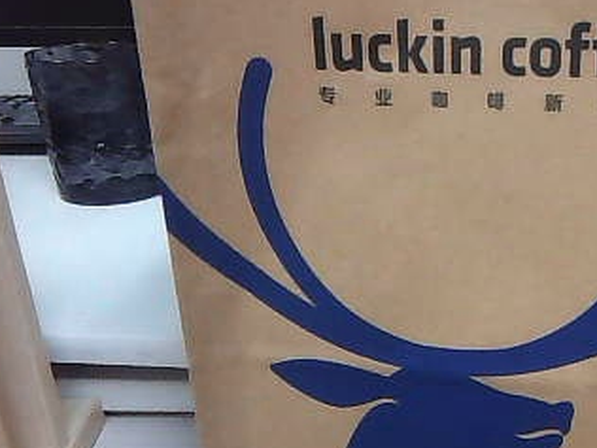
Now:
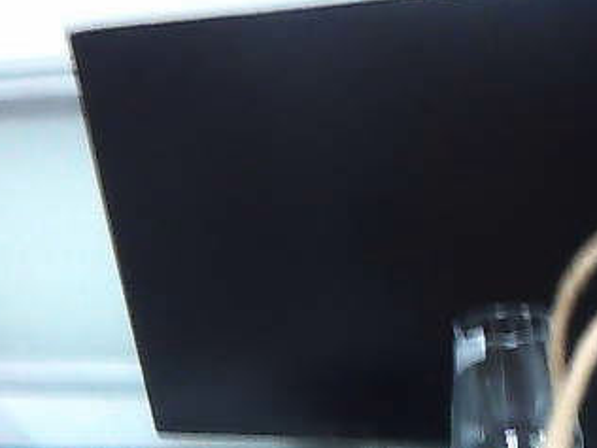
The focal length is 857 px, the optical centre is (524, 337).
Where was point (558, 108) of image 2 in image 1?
out of view
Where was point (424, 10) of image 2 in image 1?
out of view
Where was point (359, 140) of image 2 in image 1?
out of view
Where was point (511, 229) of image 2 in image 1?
out of view
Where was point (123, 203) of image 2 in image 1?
out of view
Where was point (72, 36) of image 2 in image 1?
out of view
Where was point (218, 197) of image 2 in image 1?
out of view
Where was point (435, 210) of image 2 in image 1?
out of view
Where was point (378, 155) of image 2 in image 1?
out of view
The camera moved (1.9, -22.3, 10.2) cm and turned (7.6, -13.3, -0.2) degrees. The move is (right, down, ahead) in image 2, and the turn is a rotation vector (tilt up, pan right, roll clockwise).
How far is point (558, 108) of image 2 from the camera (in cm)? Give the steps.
In image 1: out of view, so can't triangulate
Estimated depth ≈ 55.1 cm
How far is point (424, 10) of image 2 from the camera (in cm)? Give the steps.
In image 1: out of view, so can't triangulate
Estimated depth ≈ 55.5 cm
